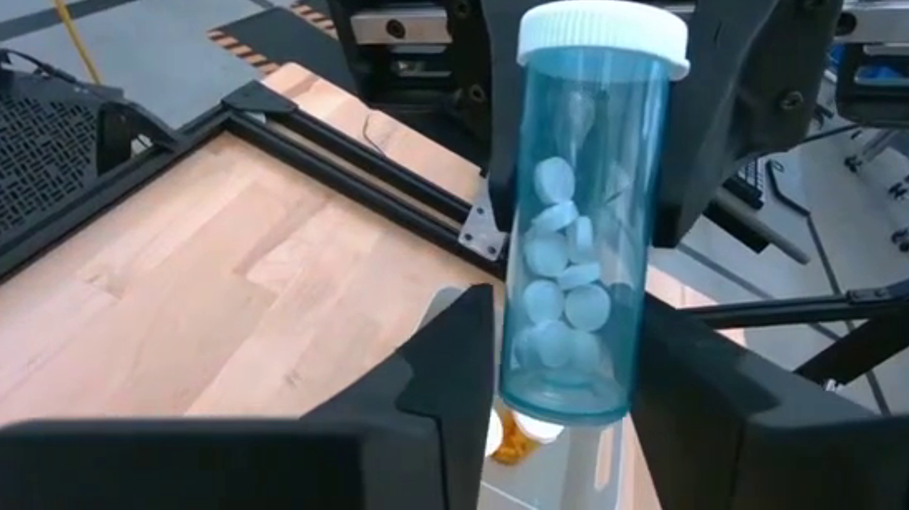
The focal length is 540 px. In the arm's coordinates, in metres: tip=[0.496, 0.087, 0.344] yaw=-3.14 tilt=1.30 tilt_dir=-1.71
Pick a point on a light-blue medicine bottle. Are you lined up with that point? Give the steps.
Light-blue medicine bottle: at (578, 229)
Going straight down, the gripper lands at: (556, 310)
Gap right in the image: about -0.012 m (measured in the arm's xy plane; from this camera angle, the point appears right of the landing spot)
Gap up in the image: about -0.012 m (measured in the arm's xy plane; from this camera angle, the point appears above the landing spot)
Image right, in the arm's axes = (cos(yaw), sin(yaw)) = (cos(-3.14), sin(-3.14)) = (-1.000, -0.002)
Image up, in the arm's axes = (-sin(yaw), cos(yaw)) = (0.002, -1.000)
Move = gap right * image right + gap up * image up = -0.012 * (-1.000, -0.002) + (-0.012) * (0.002, -1.000) = (0.012, 0.012) m
New position = tip + move = (0.496, 0.087) + (0.012, 0.012) = (0.508, 0.099) m
Distance to move = sqrt(0.012^2 + 0.012^2) = 0.017 m
Lined up (within 0.02 m)? 0.017 < 0.02, so yes
